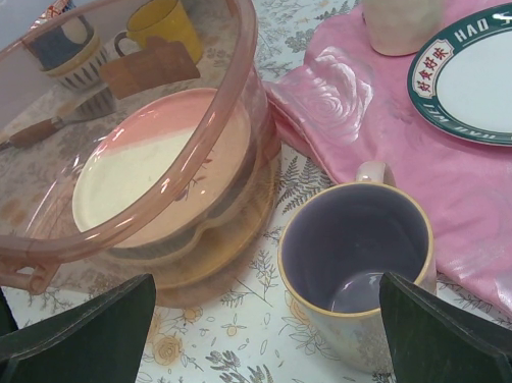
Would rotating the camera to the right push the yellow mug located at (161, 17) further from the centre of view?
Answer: yes
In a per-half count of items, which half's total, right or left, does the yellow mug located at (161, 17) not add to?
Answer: right
